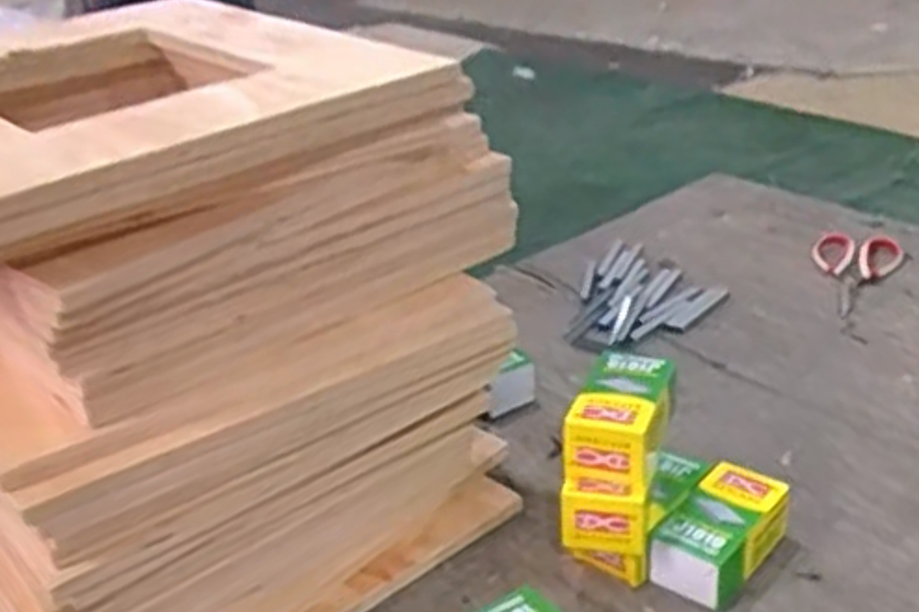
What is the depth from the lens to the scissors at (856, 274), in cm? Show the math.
Edges: (838, 312), (905, 251)
Real span across the view ≈ 11.1 cm
Span in the image = √((905 - 838)² + (312 - 251)²) = 91 px
Focal length ≈ 1080 px
Distance = focal length × real span / span in the image = 1080 × 11.1 / 91 = 131.7 cm
